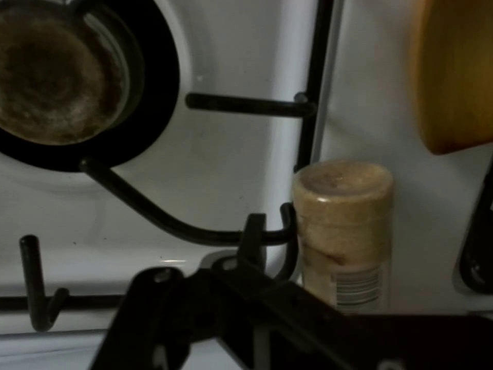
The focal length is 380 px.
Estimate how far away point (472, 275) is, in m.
0.238
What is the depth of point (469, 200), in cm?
21.3
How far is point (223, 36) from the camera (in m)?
0.174
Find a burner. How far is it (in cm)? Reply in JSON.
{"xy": [72, 76], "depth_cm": 15.6}
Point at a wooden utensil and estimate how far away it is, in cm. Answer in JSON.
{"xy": [480, 82], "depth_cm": 17.1}
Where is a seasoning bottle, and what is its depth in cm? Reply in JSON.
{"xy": [341, 188], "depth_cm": 15.6}
